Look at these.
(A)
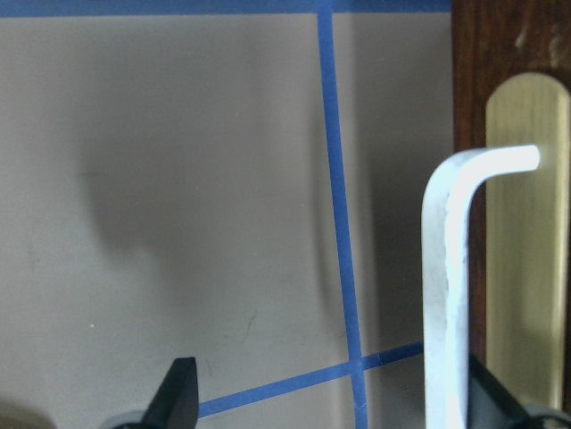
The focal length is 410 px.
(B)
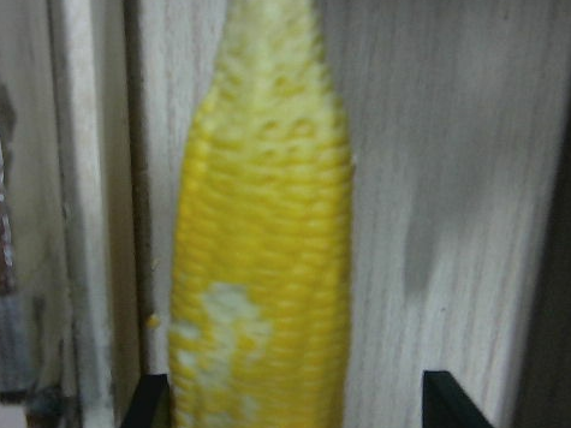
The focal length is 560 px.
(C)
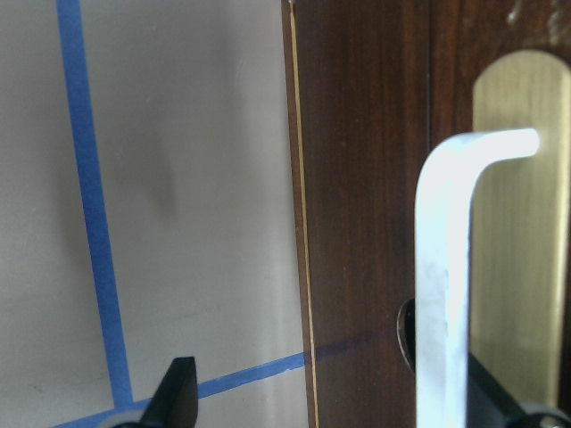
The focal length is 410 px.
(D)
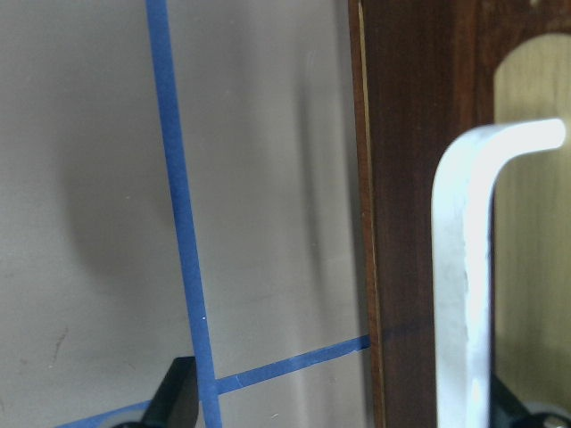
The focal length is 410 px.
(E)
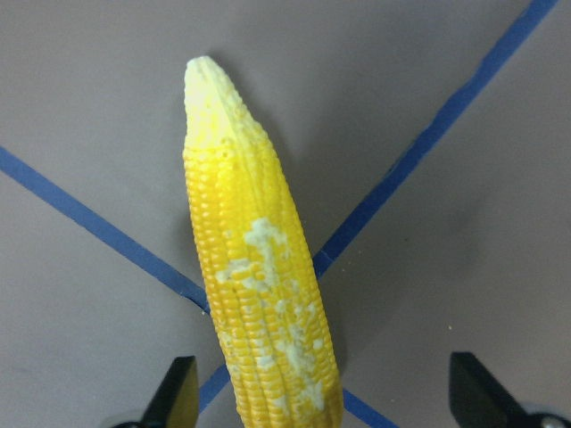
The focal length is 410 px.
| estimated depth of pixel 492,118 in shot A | 5.9 inches |
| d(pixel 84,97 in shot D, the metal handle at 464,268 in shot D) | 7.3 inches |
